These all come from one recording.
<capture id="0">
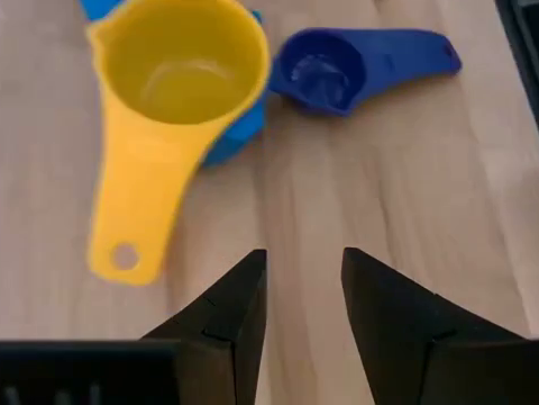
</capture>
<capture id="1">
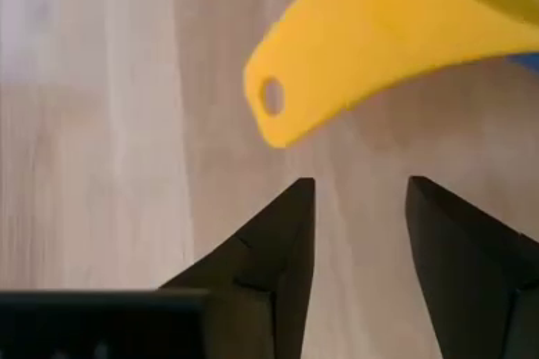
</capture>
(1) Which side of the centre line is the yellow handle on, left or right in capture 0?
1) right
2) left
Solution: 2
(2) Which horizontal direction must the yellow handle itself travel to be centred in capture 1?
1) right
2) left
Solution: 2
